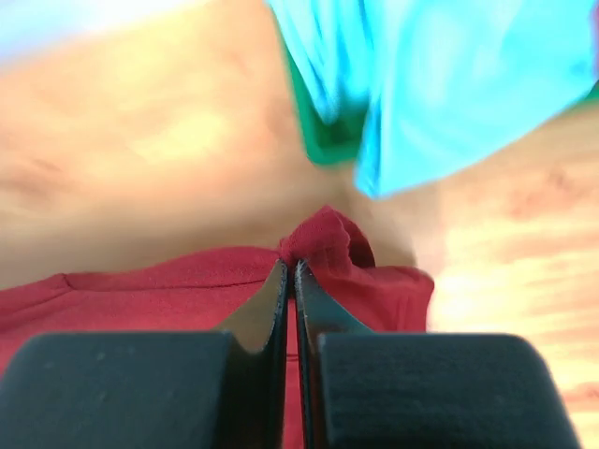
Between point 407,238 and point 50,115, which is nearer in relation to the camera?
point 407,238

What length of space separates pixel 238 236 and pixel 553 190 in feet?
0.99

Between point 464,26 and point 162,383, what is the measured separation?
1.086 feet

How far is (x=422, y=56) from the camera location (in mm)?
277

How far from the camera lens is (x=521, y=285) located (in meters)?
0.32

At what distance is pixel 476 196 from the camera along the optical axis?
13.05 inches

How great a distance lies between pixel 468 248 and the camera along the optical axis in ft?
1.09

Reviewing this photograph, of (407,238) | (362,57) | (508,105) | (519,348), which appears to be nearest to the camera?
(519,348)

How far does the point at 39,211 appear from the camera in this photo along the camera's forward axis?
0.45 metres

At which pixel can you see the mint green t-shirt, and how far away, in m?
[440,76], 0.279 m

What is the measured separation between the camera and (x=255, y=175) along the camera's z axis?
0.38 meters

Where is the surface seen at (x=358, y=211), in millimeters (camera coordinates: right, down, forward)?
(63, -11, 358)

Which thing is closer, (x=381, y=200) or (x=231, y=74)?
(x=381, y=200)

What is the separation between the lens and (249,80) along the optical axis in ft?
1.26

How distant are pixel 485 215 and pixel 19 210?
546 mm

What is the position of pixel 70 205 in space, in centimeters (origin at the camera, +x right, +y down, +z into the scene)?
(-27.6, -2.2, 44.1)

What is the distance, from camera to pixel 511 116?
0.874 ft

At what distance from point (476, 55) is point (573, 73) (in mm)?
68
